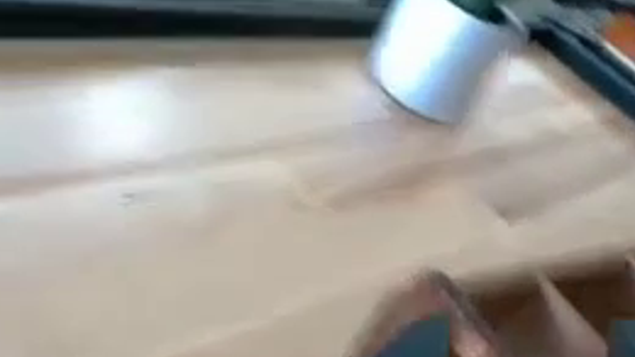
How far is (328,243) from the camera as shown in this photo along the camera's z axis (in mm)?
361

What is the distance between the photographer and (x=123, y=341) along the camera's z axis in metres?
0.273

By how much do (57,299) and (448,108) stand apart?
0.988ft

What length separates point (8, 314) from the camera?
0.264 metres

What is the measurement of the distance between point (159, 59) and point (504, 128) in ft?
0.811

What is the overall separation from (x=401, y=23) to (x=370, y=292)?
0.221 m

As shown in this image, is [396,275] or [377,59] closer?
[396,275]

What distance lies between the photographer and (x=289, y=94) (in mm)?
461

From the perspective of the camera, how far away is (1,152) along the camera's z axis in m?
0.323

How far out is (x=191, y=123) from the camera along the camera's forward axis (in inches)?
15.47

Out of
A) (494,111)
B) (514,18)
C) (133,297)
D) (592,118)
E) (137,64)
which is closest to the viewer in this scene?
(133,297)

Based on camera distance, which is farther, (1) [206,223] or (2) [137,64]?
(2) [137,64]

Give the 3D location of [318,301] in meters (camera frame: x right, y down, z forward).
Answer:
(0.001, 0.050, 0.327)

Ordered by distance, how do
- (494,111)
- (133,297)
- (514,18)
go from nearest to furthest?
(133,297)
(514,18)
(494,111)

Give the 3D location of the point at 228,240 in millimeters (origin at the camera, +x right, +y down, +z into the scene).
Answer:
(-35, 26, 335)

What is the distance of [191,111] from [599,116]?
420 millimetres

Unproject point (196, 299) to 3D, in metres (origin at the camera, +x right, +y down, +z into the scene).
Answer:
(-0.043, 0.044, 0.301)

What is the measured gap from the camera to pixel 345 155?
0.430 meters

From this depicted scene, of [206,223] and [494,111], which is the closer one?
[206,223]

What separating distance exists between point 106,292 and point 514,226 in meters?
0.245

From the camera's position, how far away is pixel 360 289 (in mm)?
344

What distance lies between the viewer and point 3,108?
0.346 metres

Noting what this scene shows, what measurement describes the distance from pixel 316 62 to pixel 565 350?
0.275 m
